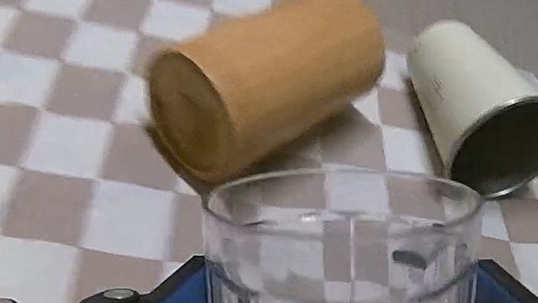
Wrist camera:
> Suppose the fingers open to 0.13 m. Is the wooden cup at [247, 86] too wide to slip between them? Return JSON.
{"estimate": false}
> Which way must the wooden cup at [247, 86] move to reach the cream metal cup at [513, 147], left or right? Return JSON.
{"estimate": "right"}
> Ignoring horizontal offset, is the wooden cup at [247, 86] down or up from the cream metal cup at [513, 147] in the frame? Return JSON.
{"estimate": "up"}
